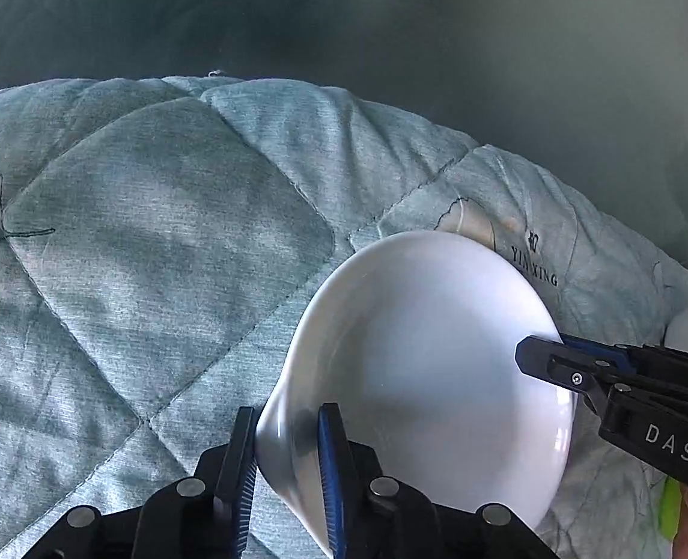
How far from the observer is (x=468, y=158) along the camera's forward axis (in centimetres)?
15.9

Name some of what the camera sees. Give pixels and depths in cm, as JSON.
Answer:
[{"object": "white bowl", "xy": [428, 359], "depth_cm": 12.4}, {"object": "pale blue quilted cloth", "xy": [146, 238], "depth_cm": 10.1}]

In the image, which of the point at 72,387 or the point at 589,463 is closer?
the point at 72,387

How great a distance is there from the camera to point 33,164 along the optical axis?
89mm

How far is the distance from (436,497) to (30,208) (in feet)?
0.560

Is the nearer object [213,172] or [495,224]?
[213,172]

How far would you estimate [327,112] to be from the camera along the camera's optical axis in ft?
0.443

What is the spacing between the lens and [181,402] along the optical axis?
9.3cm

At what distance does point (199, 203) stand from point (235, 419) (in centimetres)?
6.8

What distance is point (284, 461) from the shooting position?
0.306ft

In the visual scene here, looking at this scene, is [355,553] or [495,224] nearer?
[355,553]

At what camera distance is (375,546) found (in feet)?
0.198

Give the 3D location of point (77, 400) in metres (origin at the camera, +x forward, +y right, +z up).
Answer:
(0.080, -0.075, -0.033)

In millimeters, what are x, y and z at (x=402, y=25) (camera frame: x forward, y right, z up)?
(214, 48, 179)

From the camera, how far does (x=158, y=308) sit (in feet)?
0.319

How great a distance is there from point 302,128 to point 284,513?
0.433 ft

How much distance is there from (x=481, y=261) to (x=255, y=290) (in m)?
0.088

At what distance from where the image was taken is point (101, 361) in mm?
87
